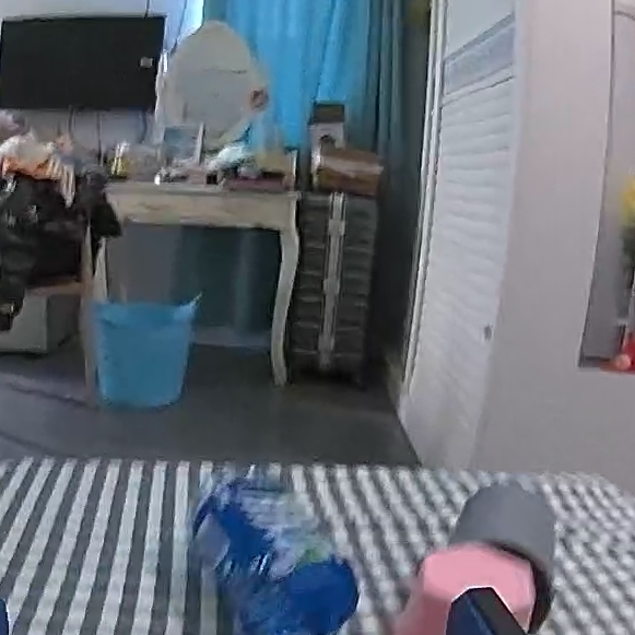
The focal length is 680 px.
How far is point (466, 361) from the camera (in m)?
1.465
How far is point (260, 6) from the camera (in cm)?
241.9
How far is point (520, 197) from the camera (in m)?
1.165
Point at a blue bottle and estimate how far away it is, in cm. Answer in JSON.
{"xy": [283, 583], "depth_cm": 32.1}
